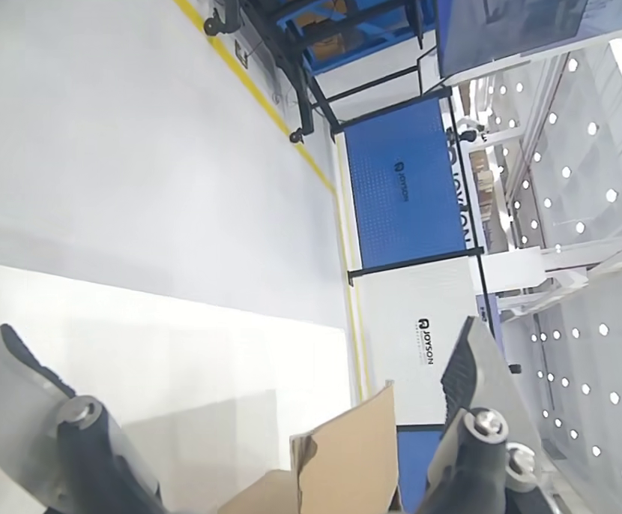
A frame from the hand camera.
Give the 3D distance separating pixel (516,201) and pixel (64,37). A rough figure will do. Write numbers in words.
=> six hundred sixty-five centimetres
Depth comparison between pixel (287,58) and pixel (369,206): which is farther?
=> pixel (369,206)
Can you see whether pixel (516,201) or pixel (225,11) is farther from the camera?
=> pixel (516,201)
